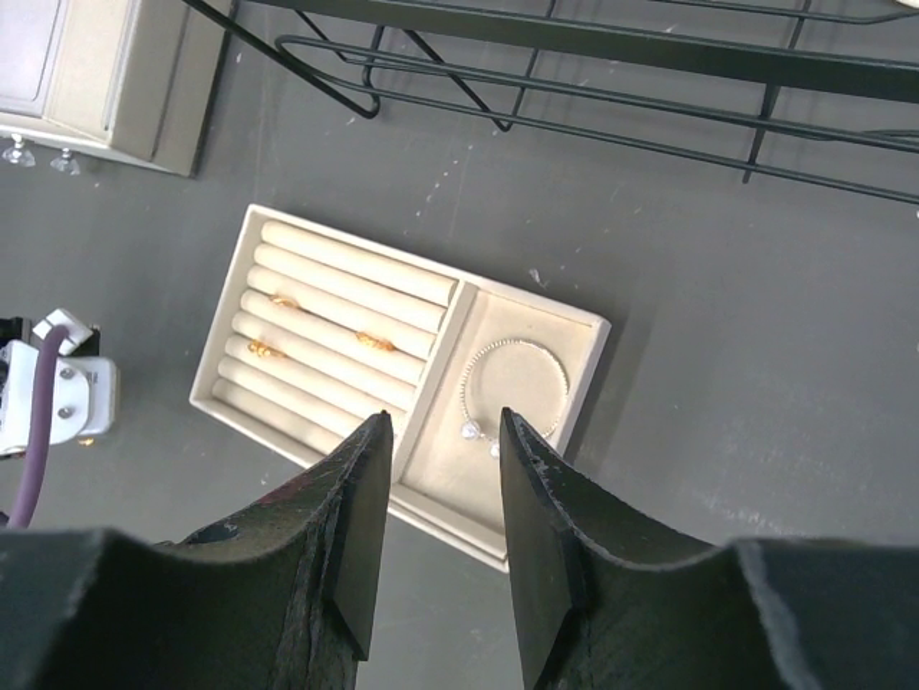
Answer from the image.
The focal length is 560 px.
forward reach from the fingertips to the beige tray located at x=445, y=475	68 millimeters.
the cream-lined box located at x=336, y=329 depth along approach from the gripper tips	144 millimeters.
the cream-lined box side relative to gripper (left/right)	Left.
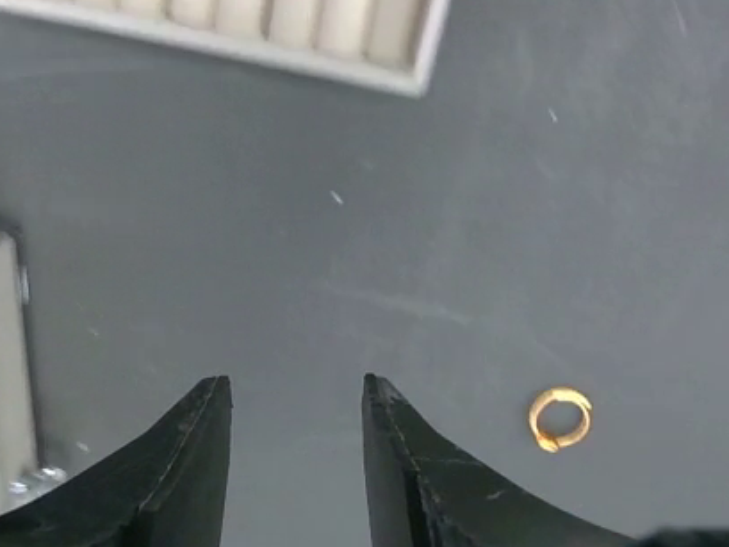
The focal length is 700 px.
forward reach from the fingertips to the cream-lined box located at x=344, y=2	109 millimeters.
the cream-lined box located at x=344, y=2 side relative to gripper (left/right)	Right.
